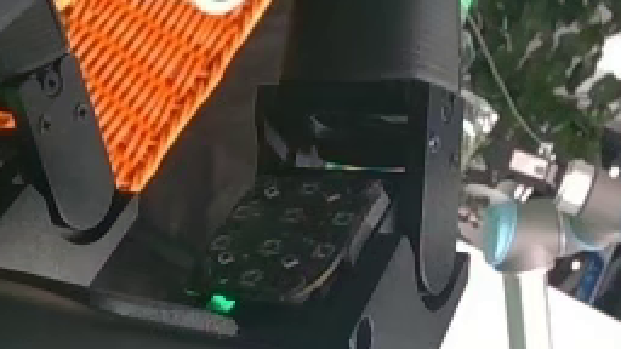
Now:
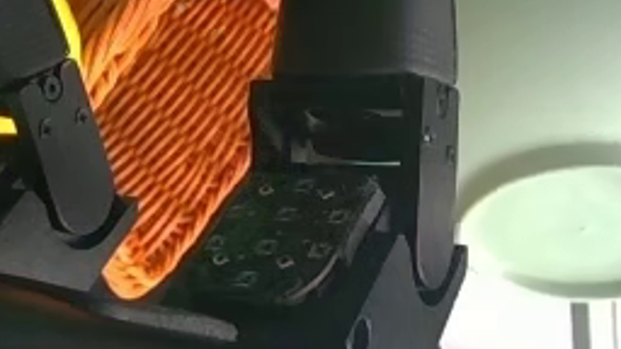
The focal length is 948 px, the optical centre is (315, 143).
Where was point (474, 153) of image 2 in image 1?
hidden
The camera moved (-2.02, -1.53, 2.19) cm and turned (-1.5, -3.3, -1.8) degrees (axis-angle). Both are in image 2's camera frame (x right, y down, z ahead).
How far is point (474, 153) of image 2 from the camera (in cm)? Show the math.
Same point in image 1: hidden, so can't triangulate
Depth ≈ 31.5 cm
